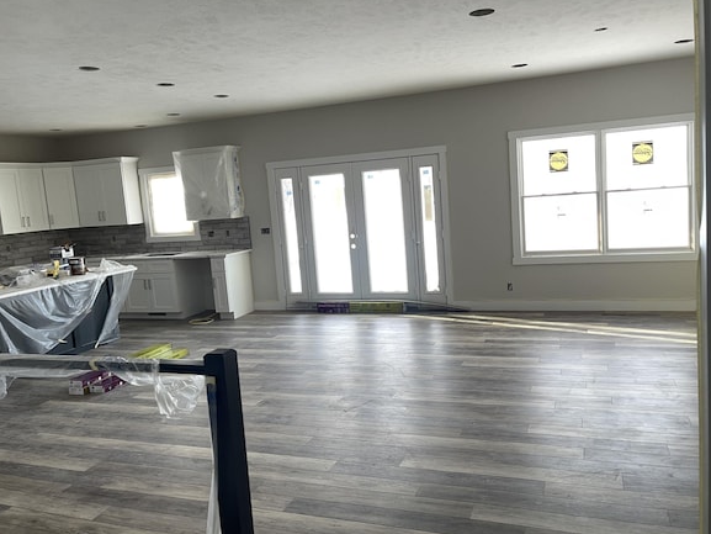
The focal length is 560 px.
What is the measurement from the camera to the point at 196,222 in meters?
8.17

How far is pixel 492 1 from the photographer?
360 cm

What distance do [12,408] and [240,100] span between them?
3885 millimetres

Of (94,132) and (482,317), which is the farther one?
(94,132)

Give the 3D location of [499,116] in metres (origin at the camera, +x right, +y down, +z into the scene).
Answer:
(1.69, -1.77, 6.55)

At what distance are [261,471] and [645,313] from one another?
190 inches

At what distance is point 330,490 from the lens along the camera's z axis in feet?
9.75

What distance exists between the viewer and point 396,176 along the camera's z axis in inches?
280

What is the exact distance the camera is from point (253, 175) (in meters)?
7.83

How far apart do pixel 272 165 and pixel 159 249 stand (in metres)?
2.26

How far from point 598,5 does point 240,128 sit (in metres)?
5.15

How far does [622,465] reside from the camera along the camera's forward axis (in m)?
2.99

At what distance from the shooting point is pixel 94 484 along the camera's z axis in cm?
326

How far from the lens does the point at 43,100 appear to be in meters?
5.75

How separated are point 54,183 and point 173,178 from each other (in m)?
1.69

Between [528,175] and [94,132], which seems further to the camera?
[94,132]

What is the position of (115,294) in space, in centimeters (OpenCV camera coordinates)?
(-280, 31, 660)

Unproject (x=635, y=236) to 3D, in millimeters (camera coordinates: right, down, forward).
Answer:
(3176, -350, 6323)

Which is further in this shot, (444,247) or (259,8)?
(444,247)

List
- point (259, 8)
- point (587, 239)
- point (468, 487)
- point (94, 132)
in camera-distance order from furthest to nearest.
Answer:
point (94, 132) > point (587, 239) > point (259, 8) > point (468, 487)

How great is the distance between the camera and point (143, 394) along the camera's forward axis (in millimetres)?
4786

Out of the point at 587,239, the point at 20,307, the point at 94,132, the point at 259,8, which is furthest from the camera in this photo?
the point at 94,132

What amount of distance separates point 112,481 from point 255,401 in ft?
4.18
